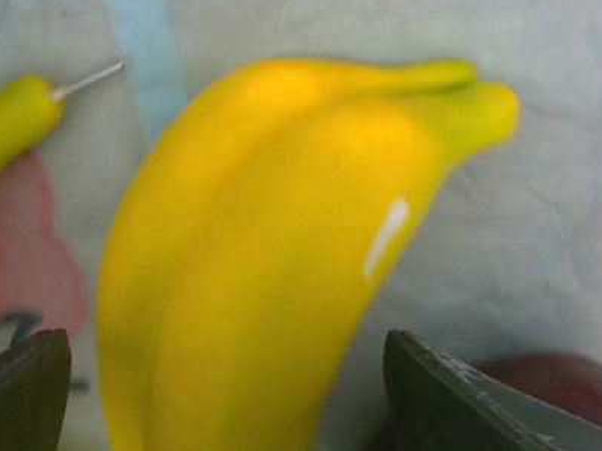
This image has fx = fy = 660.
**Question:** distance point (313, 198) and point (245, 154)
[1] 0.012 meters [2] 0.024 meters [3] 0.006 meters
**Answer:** 2

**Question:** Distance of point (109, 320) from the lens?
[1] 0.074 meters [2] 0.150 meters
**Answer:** 2

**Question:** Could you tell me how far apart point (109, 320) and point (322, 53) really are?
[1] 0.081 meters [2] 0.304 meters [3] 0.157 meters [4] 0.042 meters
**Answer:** 1

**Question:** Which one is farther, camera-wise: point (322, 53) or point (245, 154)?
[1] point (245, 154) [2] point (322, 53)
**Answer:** 2

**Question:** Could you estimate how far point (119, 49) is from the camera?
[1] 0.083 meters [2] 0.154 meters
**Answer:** 2

